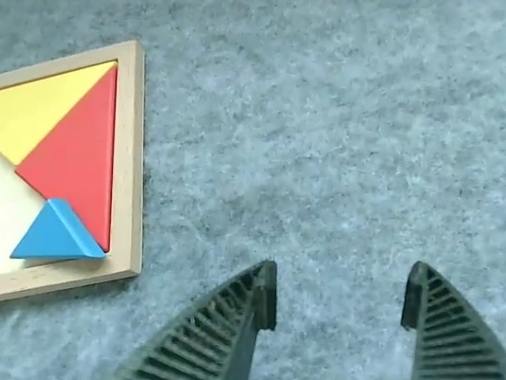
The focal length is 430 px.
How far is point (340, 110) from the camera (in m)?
0.186
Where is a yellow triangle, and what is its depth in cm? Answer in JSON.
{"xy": [27, 109], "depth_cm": 20.9}
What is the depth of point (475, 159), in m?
0.166
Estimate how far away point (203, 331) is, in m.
0.095
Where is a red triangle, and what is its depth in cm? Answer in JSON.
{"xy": [69, 166], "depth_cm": 19.0}
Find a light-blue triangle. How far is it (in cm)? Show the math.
Position in the image: (57, 235)
Edges: (58, 199), (58, 259)
Size in pixels = 259 − 199 = 60 px
Physical size ≈ 2.4 cm
Distance = focal length × physical size / size in pixels = 430 × 2.4 / 60 = 17.2 cm
